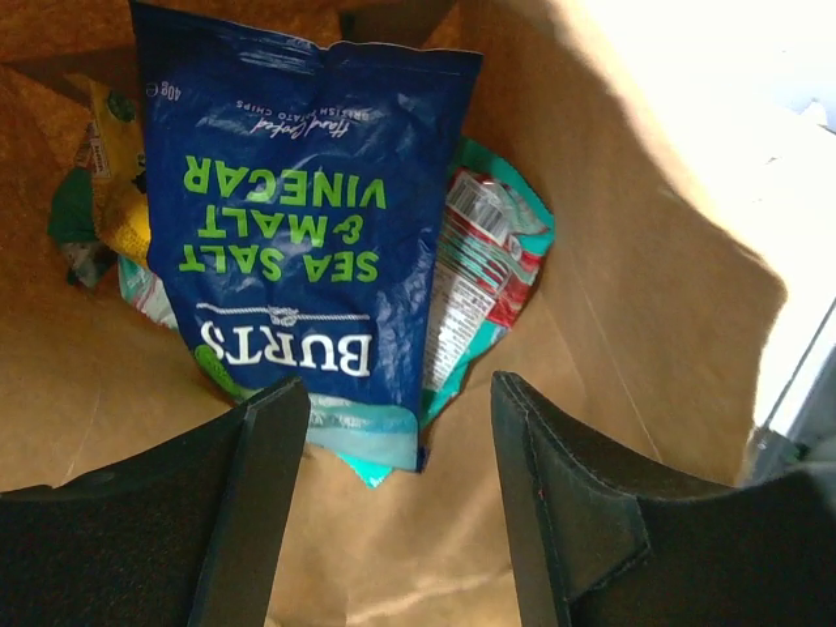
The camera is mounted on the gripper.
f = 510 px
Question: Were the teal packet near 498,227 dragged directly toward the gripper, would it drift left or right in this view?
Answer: left

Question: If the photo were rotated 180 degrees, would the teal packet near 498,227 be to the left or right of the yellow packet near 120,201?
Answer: left

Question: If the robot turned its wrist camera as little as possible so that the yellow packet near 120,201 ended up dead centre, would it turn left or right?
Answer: left

